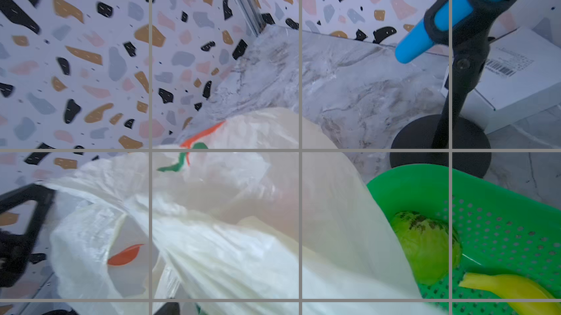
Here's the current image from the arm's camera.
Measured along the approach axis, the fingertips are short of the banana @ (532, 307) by 7.0 centimetres.
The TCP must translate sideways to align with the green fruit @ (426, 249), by 14.4 centimetres right.
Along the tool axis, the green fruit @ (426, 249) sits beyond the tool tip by 10.1 centimetres.
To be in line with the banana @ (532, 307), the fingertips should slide 23.4 centimetres right.
